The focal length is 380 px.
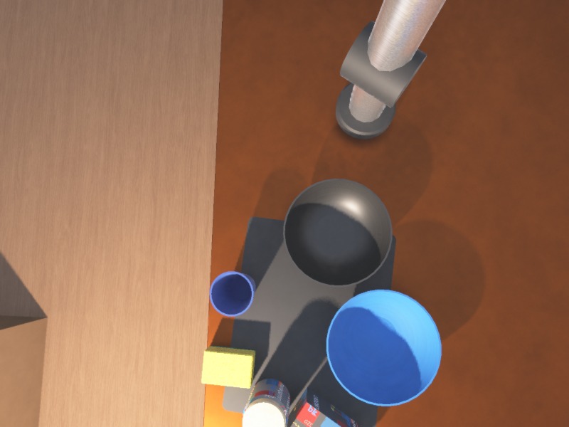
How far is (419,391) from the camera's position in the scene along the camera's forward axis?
0.632 m

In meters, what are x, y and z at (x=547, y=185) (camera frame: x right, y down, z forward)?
(0.499, -0.053, 0.717)

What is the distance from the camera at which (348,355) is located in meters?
0.699

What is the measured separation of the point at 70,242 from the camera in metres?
1.514

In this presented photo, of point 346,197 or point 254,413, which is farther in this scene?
point 346,197

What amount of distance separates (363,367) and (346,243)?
232mm

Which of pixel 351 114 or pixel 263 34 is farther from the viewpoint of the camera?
pixel 263 34

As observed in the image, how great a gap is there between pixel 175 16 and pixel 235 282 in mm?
1316

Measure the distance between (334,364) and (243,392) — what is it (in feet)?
0.630

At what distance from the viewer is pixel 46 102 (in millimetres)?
1574

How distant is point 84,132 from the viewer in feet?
5.089

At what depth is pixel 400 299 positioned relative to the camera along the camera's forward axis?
676mm

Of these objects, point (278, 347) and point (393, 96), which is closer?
point (393, 96)

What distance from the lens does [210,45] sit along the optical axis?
154.8 centimetres

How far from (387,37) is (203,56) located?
1.243 meters

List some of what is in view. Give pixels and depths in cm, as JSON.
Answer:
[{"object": "sponge", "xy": [228, 366], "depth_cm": 68.9}, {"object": "bowl", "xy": [337, 233], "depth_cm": 73.1}, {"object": "cup", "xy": [232, 293], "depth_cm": 73.5}]

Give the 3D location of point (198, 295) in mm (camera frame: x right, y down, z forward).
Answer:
(-334, 318, 1460)

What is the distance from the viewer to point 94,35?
62.45 inches
